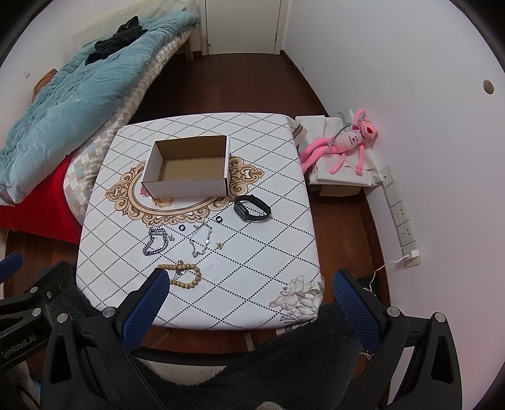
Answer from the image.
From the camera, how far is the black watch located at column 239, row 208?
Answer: 37.4 centimeters
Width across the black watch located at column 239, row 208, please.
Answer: 7.5 centimeters
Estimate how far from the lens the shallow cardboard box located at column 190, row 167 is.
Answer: 44.3 centimeters
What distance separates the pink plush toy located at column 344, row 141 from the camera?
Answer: 77.8 centimeters
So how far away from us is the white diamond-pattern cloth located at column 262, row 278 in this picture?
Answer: 35.3 centimeters
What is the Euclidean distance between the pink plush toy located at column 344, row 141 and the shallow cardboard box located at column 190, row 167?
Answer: 70.2 centimeters
